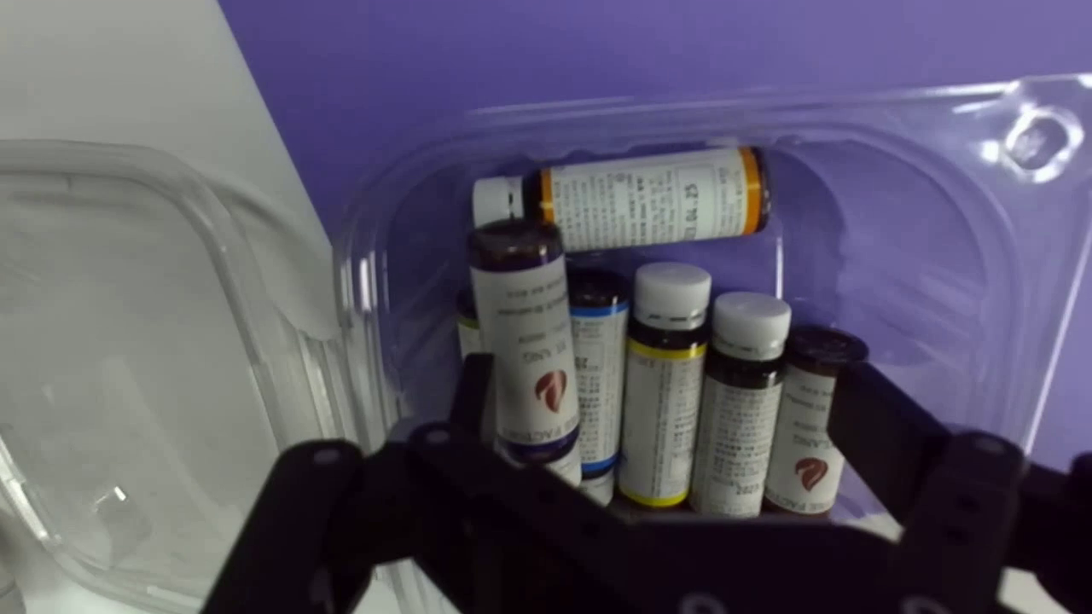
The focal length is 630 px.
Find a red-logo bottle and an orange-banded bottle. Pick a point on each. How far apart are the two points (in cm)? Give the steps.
Red-logo bottle: pixel (524, 341), depth ≈ 15.1 cm
Orange-banded bottle: pixel (653, 201), depth ≈ 15.8 cm
Gap across the image ≈ 4.8 cm
Depth gap = 15.8 - 15.1 = 0.7 cm
Total distance = √(gap across the image² + depth gap²) = √(4.8² + 0.7²) = 4.9 cm
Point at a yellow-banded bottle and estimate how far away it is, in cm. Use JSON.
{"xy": [666, 417], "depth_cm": 18.5}
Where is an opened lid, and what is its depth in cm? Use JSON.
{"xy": [128, 341], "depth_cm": 21.3}
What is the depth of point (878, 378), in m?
0.14
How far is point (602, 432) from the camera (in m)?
0.19
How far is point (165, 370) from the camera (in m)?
0.22
